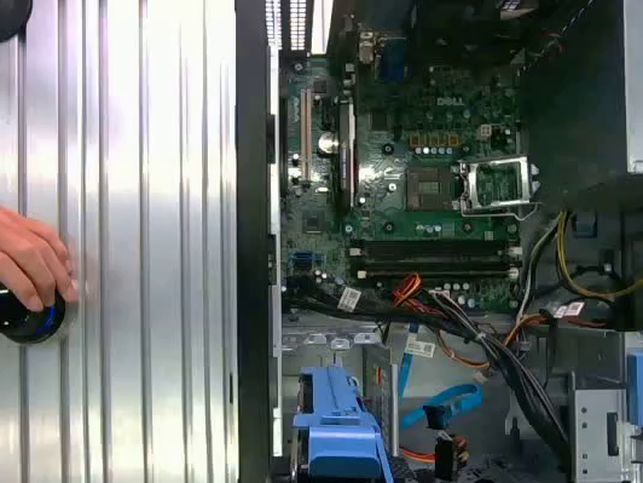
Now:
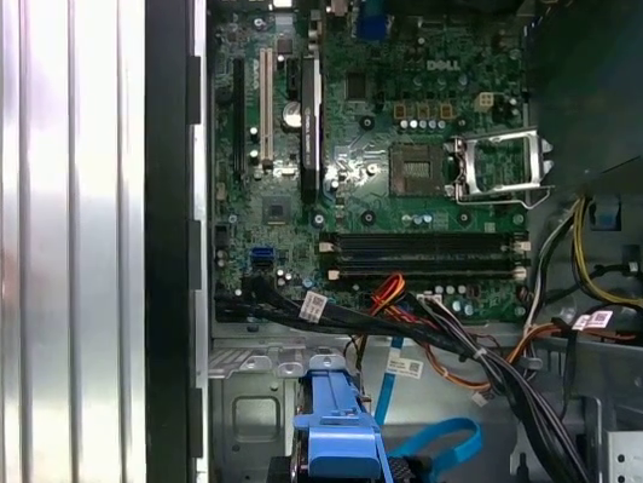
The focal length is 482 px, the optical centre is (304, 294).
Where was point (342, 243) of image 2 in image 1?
[368, 249]
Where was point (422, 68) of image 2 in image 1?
[433, 103]
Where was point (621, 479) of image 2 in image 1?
[584, 426]
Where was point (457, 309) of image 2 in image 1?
[462, 302]
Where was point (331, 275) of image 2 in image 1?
[360, 274]
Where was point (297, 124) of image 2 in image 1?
[331, 151]
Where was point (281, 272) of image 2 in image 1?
[318, 272]
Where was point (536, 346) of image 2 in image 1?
[526, 333]
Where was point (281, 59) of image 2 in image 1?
[317, 98]
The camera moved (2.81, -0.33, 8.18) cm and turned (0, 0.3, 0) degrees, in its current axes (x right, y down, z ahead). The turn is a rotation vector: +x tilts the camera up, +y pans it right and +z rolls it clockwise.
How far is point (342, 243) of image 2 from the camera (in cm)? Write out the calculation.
Match in image 1: (368, 249)
Lens distortion: small
With the camera's turn undone = (368, 249) rotated by (0, -0.3, 0) degrees = (365, 249)
Disparity in x = 365 - 342 = 23 px
Pixels from centre = 365 - 304 = 61 px
Depth = (focal length · move right - pixels from centre · move ahead) / disparity = (482 · 2.81 - 61 · 8.18) / 23 = (1354.42 - 498.98) / 23 = 855.44 / 23 = 37.2 cm
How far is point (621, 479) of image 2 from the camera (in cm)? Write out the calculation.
Match in image 1: (584, 426)
Lens distortion: small
With the camera's turn undone = (584, 426) rotated by (0, -0.3, 0) degrees = (581, 426)
Disparity in y = 426 - 479 = -53 px
Pixels from centre = 426 - 294 = 132 px
Depth = (focal length · move down - pixels from centre · move ahead) / disparity = (482 · (-0.33) - 132 · 8.18) / (-53) = (-159.06 - 1079.76) / (-53) = -1238.82 / (-53) = 23.4 cm
